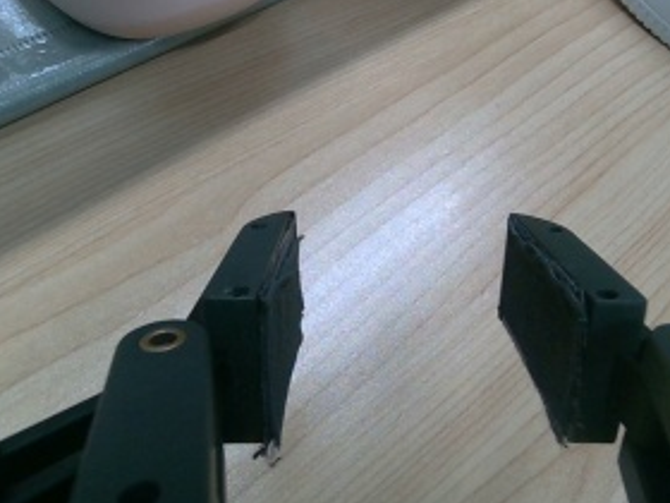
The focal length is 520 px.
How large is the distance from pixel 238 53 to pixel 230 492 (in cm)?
15.8

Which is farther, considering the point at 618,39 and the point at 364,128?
the point at 618,39

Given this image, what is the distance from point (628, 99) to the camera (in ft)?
0.713

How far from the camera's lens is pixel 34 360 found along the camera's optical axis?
5.82 inches

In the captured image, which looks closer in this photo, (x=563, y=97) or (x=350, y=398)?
(x=350, y=398)

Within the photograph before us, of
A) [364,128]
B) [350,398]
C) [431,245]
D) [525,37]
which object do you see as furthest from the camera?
[525,37]

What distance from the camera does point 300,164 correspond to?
18.6cm

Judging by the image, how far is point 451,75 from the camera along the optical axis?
214 mm

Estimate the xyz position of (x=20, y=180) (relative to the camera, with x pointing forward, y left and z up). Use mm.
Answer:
(174, 101, 23)

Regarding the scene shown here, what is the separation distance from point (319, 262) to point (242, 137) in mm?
56

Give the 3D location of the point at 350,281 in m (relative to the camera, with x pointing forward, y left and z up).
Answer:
(0.167, -0.005, -0.010)

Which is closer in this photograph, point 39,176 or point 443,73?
point 39,176

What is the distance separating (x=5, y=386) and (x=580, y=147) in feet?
0.690

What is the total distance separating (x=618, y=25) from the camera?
240 mm

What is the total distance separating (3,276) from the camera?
158mm

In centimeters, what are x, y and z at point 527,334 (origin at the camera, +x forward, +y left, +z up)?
(9.8, -3.7, -1.6)

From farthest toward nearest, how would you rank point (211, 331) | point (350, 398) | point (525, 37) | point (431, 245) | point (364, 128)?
1. point (525, 37)
2. point (364, 128)
3. point (431, 245)
4. point (350, 398)
5. point (211, 331)

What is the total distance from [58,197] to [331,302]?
0.308 feet

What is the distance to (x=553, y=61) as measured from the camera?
224 millimetres

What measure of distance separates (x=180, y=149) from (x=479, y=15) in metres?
0.147

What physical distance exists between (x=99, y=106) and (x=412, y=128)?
0.373 feet

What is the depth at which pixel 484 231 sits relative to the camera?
17.9 cm

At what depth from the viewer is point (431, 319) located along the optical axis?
162mm
